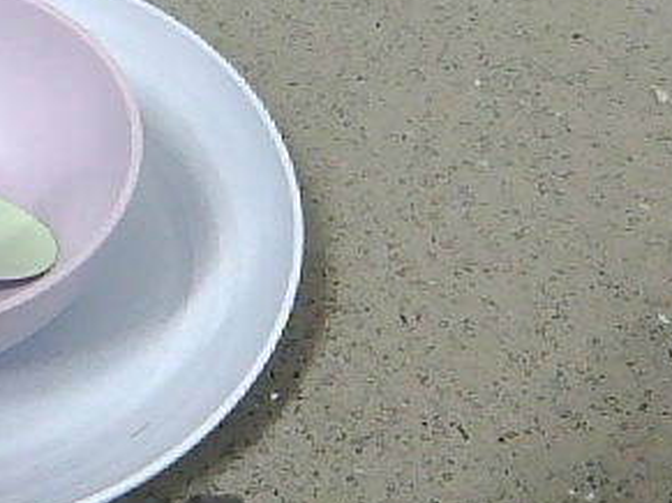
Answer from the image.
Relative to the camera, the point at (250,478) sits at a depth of 325 mm.
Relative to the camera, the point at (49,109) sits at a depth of 361 mm.
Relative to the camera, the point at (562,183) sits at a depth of 432 mm.
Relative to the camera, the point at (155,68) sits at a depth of 393 mm.
